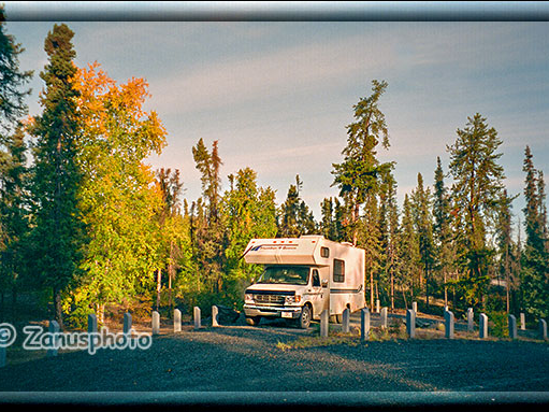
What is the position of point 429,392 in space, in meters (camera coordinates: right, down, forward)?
(3.10, 3.73, 8.28)

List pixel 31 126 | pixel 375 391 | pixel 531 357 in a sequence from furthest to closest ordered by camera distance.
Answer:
pixel 31 126, pixel 531 357, pixel 375 391

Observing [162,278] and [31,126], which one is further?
[162,278]

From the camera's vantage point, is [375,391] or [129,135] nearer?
[375,391]

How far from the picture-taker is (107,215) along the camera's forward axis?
689 inches

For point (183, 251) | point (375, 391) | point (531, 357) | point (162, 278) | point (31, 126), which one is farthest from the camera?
point (162, 278)

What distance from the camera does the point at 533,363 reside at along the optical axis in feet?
33.4

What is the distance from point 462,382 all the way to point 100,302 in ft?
48.1

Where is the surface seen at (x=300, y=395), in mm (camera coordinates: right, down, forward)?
(506, 3736, 8092)

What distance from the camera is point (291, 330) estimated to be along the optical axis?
561 inches

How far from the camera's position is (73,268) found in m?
16.9

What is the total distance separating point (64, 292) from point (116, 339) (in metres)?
7.14

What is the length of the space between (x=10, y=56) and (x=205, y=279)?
1791cm

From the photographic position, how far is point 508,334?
45.9 ft

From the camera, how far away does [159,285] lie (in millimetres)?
28340

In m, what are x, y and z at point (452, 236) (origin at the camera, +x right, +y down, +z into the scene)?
(11.01, 1.86, 25.52)

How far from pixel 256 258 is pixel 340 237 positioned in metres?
10.3

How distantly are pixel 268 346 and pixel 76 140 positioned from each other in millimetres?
12951

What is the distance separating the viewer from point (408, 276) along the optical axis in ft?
116

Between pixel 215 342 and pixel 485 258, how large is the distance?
632 inches

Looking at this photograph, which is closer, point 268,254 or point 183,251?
point 268,254

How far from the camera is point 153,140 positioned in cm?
1883

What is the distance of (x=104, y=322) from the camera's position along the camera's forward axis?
20.7 meters
